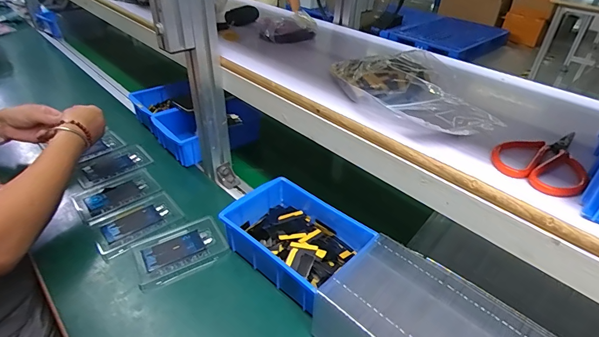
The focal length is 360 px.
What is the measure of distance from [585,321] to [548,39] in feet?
8.513

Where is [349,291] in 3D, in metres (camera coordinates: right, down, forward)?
(0.054, 0.133, 0.393)

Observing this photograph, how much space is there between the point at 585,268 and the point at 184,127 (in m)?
0.699

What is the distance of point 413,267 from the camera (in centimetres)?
42.3

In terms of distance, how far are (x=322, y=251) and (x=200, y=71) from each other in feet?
1.076

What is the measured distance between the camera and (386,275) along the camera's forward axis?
16.26 inches

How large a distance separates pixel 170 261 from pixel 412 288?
329 mm

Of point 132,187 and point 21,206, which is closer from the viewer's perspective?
point 21,206

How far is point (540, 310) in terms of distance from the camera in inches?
15.21

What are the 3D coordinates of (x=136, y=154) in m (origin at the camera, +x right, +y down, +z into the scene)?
(-0.319, -0.027, 0.707)

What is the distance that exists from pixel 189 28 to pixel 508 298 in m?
0.525

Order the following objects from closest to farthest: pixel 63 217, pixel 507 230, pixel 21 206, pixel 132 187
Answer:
1. pixel 507 230
2. pixel 21 206
3. pixel 63 217
4. pixel 132 187

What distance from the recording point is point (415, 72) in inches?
19.11

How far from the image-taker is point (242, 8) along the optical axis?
2.346 ft

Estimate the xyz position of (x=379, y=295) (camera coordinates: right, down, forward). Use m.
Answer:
(0.086, 0.137, 0.391)

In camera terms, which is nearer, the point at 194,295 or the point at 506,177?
the point at 506,177

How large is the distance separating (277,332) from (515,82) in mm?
484

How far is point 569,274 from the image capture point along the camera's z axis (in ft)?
1.030

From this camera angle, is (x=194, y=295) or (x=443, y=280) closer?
(x=443, y=280)

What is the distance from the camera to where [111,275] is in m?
0.501

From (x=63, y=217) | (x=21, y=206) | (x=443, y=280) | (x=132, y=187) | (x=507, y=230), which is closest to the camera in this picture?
(x=507, y=230)

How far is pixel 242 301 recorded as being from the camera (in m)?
0.475

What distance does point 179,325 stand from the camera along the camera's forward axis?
17.62 inches
